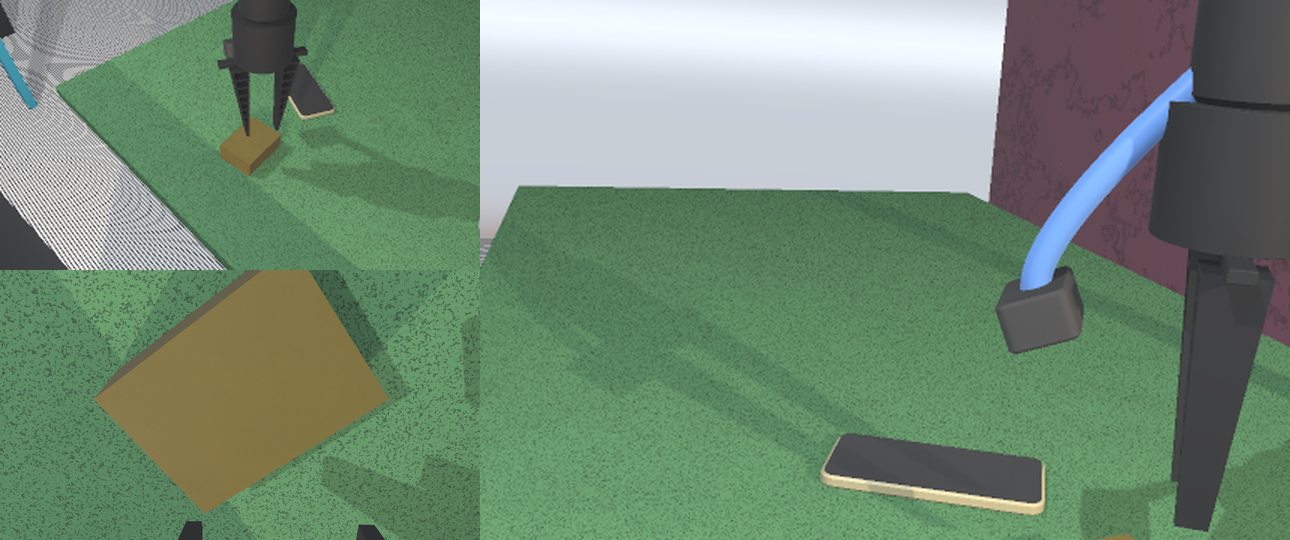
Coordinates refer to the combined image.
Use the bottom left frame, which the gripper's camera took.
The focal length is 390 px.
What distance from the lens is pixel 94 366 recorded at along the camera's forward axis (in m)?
0.155

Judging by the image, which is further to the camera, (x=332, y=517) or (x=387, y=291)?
(x=332, y=517)

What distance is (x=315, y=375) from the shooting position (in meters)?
0.127

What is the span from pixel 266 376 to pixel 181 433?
0.036 metres

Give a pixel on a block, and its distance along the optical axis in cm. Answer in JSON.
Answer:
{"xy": [242, 385], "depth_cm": 12.8}

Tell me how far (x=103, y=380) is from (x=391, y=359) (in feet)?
0.386

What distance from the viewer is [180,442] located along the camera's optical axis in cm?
13.6

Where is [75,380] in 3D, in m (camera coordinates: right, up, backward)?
(-0.067, 0.010, -0.157)

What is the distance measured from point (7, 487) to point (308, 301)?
0.512 ft

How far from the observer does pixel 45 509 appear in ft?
0.597

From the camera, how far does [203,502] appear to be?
14.6 cm

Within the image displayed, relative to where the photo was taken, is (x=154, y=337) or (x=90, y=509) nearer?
(x=154, y=337)

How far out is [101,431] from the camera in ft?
0.546

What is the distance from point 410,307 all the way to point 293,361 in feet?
0.193

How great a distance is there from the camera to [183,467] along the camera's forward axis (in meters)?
0.140

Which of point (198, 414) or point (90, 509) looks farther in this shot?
point (90, 509)

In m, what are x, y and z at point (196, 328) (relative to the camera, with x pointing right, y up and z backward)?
(-0.014, 0.024, -0.120)

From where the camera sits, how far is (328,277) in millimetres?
144
